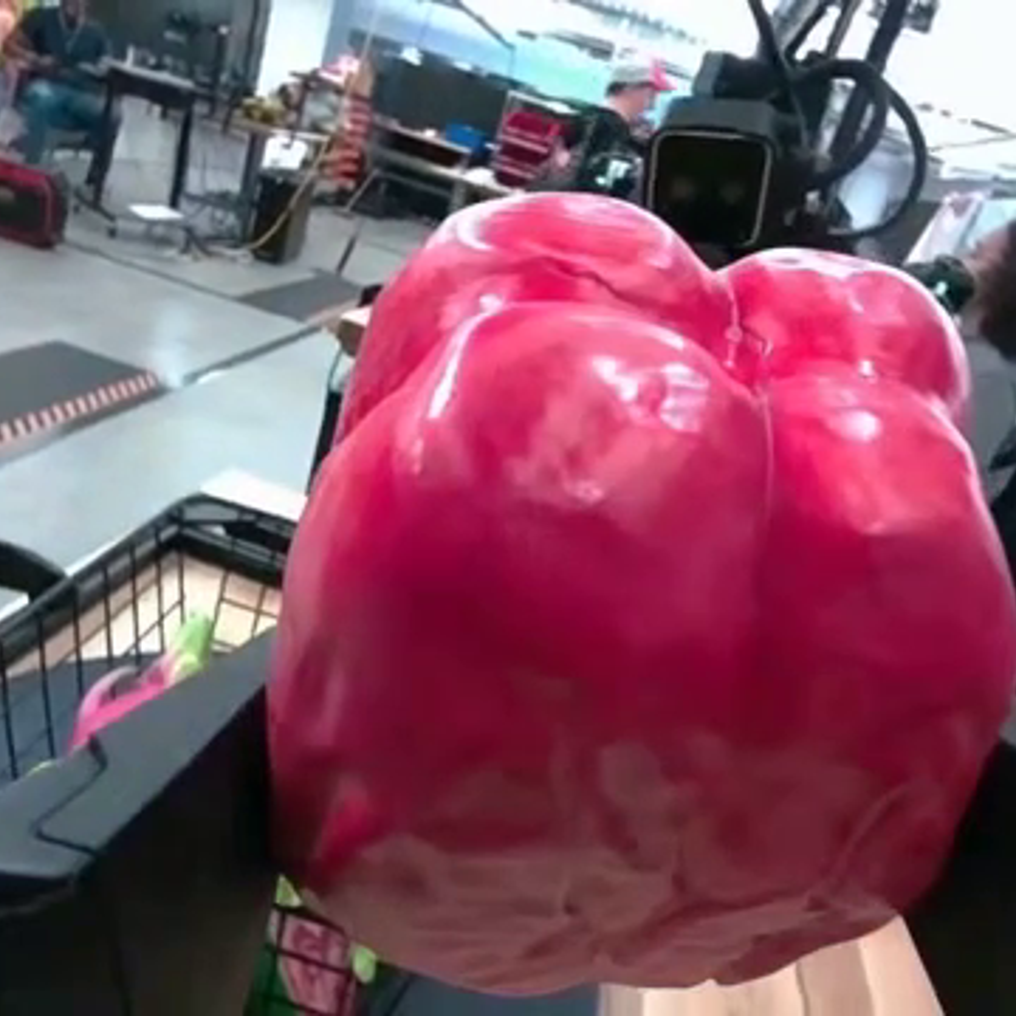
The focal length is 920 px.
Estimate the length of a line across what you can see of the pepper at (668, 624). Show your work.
Actual size ≈ 6.0 cm
Endpoints: (298, 533), (1005, 707)
Size in the image = √((1005 − 298)² + (707 − 533)²) = 728 px
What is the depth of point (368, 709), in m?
0.07
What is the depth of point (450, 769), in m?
0.07
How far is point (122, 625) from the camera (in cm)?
62.3
